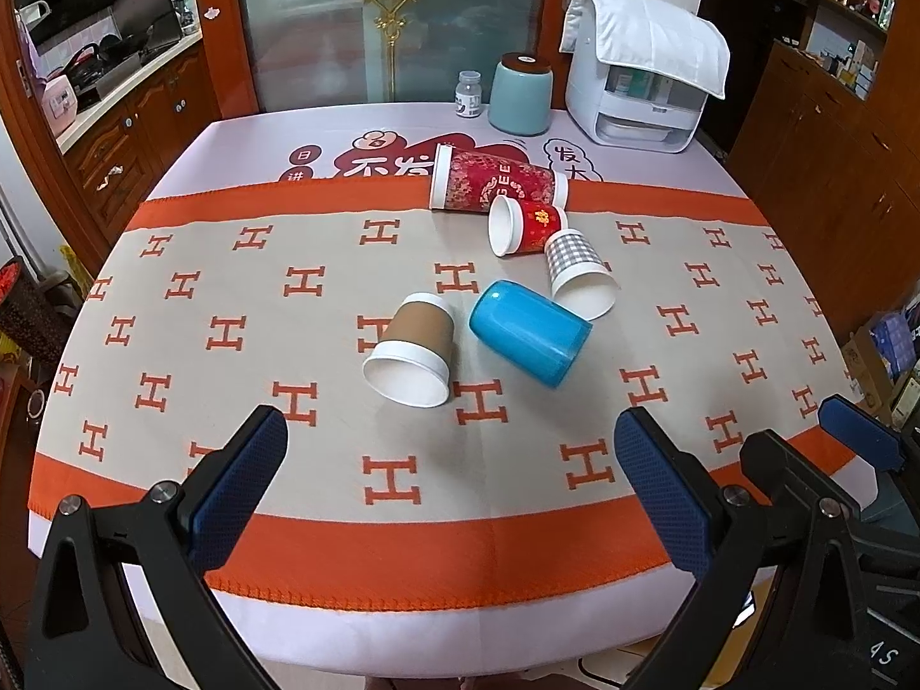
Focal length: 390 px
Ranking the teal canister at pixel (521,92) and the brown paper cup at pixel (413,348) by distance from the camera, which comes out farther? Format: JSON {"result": "teal canister"}
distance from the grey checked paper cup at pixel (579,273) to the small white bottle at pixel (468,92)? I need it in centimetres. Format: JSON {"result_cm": 48.4}
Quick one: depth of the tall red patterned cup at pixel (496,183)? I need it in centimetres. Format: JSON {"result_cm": 46.7}
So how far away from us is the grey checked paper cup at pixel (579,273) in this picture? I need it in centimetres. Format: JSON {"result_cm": 37.1}
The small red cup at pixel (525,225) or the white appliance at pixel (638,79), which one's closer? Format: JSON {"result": "small red cup"}
